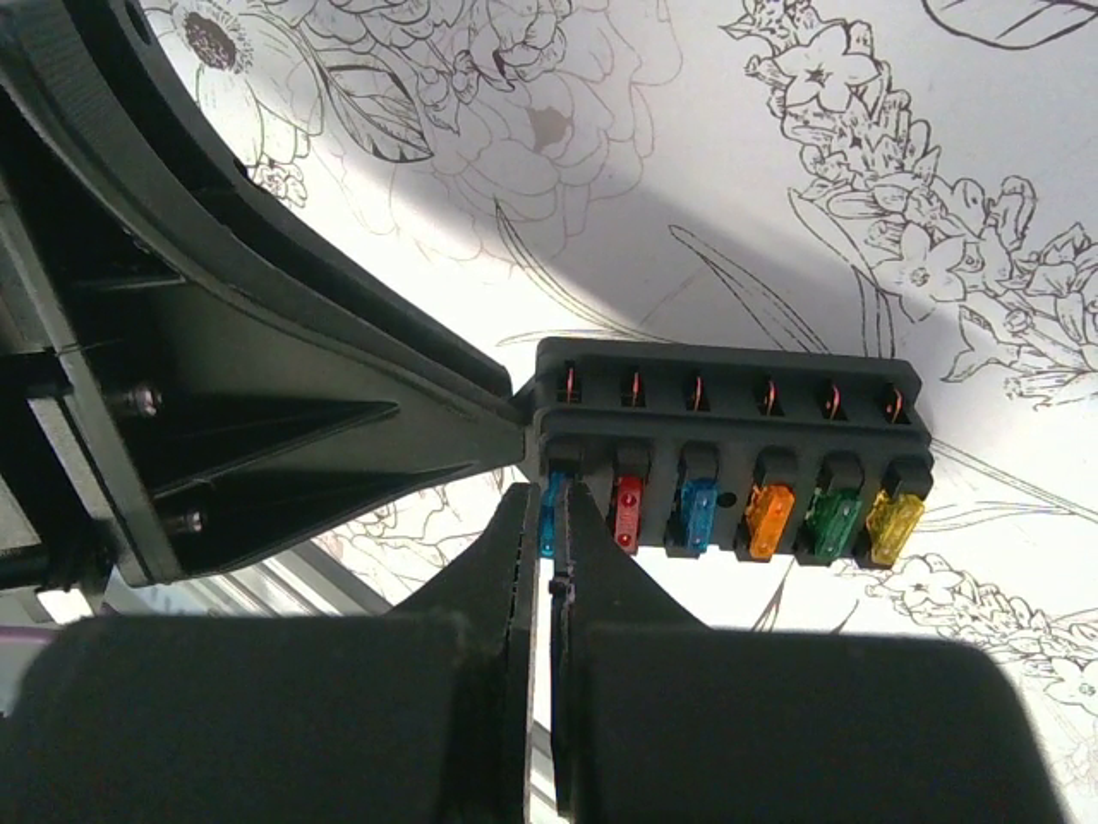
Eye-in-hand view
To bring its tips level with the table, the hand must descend 7.8 cm.
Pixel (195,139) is 8.9 cm above the table.
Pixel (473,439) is 7.3 cm above the table.
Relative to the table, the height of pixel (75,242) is 12.5 cm.
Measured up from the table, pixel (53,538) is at 13.9 cm.
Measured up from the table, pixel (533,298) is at 0.0 cm.
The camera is 18.7 cm above the table.
